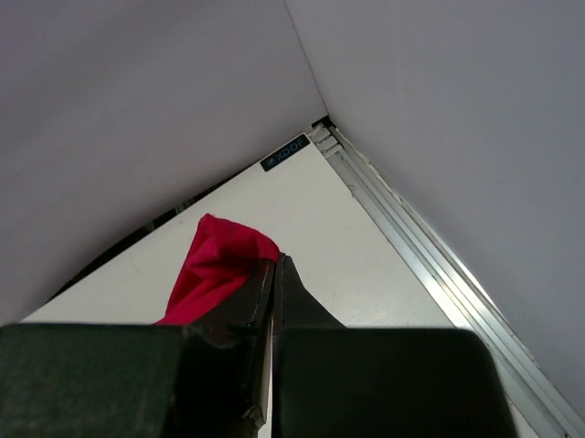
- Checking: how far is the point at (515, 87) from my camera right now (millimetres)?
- Around 238 millimetres.
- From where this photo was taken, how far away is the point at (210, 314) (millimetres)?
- Around 85 millimetres.
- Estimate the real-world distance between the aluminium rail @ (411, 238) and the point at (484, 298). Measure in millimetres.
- Around 141 millimetres.
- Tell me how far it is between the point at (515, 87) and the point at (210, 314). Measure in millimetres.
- Around 255 millimetres.
